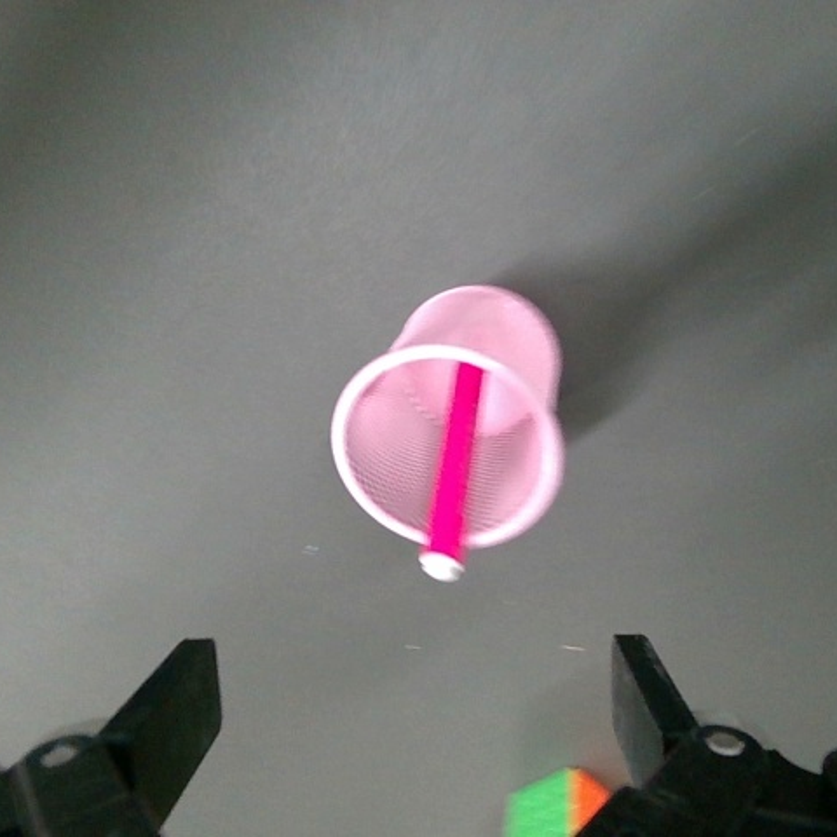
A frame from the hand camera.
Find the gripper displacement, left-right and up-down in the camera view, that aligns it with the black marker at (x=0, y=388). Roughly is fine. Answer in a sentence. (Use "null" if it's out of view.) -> null
Find the magenta-pink marker and give the pixel. (Use "null" if it's out of view.) -> (x=455, y=466)
